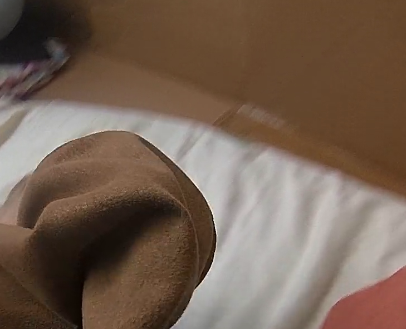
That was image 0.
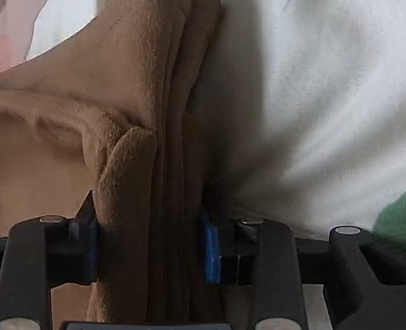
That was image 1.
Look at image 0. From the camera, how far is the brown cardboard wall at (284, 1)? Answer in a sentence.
The estimated depth of the brown cardboard wall at (284, 1) from the camera is 13.9 inches.

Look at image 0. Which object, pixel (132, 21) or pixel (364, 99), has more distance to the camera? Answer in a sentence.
From the camera's viewpoint, the farther of pixel (132, 21) and pixel (364, 99) is pixel (132, 21).

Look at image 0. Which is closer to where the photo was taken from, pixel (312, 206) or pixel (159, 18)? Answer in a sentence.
Checking pixel (312, 206) against pixel (159, 18), the one with less depth is pixel (312, 206).

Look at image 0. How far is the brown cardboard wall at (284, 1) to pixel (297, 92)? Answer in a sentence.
The Euclidean distance from the brown cardboard wall at (284, 1) to pixel (297, 92) measures 3.5 inches.

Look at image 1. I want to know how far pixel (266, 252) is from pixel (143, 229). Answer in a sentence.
In the real scene, pixel (266, 252) and pixel (143, 229) are separated by 1.5 inches, point to point.

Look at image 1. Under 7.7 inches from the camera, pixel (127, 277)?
yep

